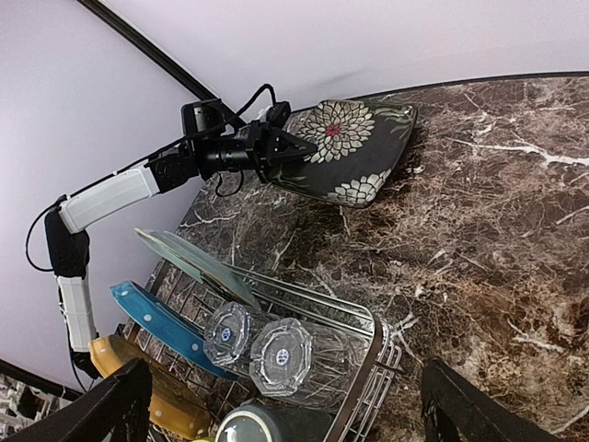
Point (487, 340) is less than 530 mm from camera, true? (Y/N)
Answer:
Y
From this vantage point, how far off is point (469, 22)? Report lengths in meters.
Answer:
~0.328 m
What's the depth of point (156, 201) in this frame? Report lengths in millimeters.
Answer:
~852 mm
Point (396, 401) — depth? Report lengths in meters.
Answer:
~0.252 m
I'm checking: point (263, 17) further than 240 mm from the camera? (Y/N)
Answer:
Y
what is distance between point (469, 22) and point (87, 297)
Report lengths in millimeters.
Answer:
~791 mm
